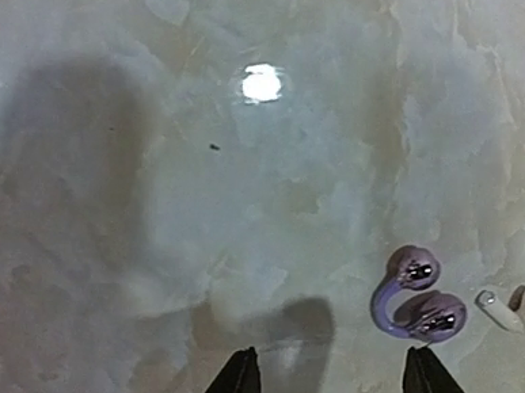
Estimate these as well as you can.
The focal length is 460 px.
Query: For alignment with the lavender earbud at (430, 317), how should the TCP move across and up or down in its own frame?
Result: 0.032 m to the right; 0.023 m down.
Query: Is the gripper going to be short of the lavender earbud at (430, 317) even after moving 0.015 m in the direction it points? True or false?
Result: True.
